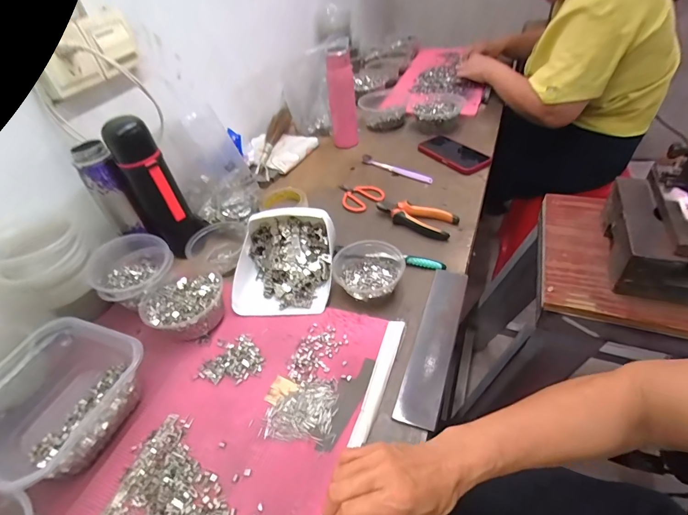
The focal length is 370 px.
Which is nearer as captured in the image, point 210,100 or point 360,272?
point 360,272

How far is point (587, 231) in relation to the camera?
2.164 feet

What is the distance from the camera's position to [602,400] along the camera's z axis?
347 mm

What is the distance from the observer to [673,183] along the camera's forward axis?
507 millimetres

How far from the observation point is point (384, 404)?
44.4 cm

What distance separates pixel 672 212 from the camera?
544 mm

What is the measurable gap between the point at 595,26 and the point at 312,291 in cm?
90.5

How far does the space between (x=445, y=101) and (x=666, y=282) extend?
66.9cm

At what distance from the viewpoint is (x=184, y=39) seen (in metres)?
0.85

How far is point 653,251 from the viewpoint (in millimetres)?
504

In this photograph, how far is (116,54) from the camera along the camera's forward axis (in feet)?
2.04

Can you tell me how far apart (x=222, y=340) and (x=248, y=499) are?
0.21m

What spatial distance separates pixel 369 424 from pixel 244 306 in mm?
253

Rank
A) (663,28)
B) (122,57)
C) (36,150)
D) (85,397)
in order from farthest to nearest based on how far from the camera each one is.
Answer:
(663,28) → (122,57) → (36,150) → (85,397)

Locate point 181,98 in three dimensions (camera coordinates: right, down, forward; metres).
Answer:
(-0.345, -0.337, 0.776)

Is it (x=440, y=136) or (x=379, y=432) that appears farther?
(x=440, y=136)

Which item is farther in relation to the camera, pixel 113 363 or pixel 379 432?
pixel 113 363

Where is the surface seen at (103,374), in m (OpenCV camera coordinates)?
(-0.328, 0.159, 0.499)

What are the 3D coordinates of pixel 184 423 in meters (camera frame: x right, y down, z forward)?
(-0.193, 0.200, 0.442)

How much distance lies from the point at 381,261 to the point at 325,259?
91 mm

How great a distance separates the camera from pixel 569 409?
0.35m

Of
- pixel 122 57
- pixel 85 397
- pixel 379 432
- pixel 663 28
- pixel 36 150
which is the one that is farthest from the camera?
pixel 663 28

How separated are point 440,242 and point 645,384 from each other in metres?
0.34
